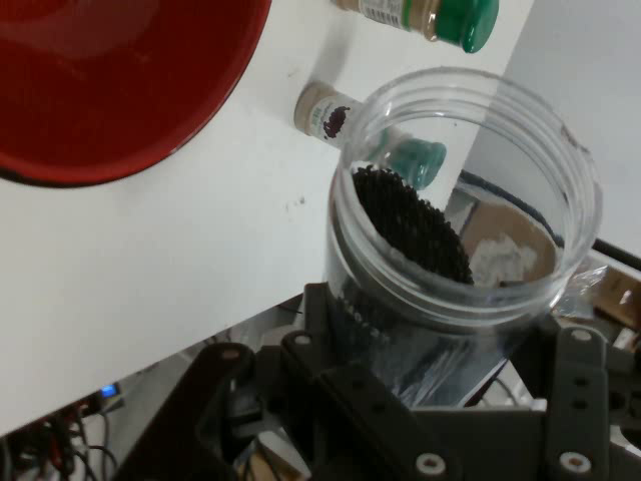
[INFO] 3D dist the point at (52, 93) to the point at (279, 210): 24.3 centimeters
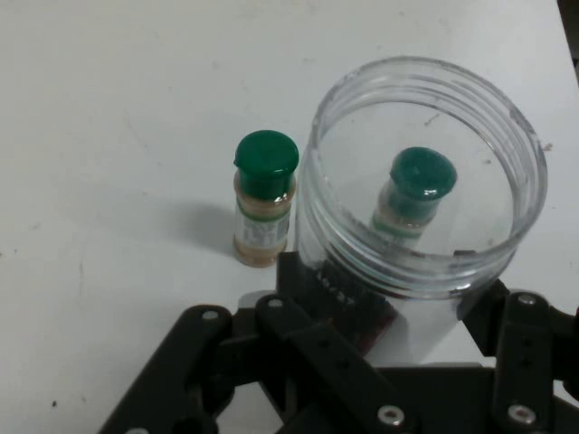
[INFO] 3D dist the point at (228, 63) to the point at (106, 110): 11.9 centimeters
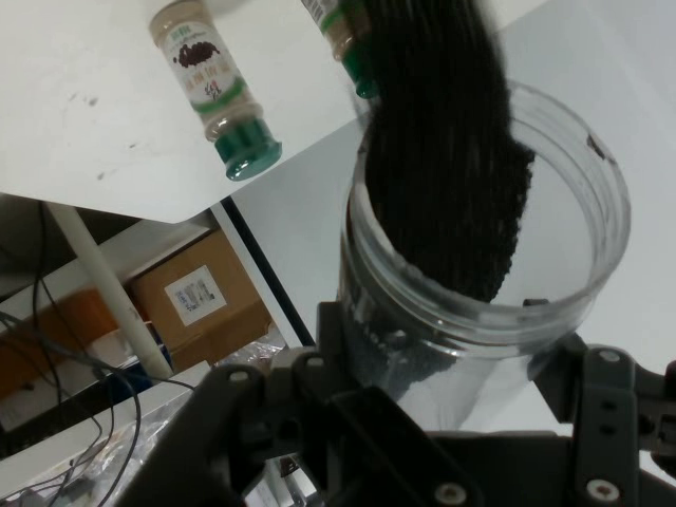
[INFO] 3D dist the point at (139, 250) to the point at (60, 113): 81.1 centimeters
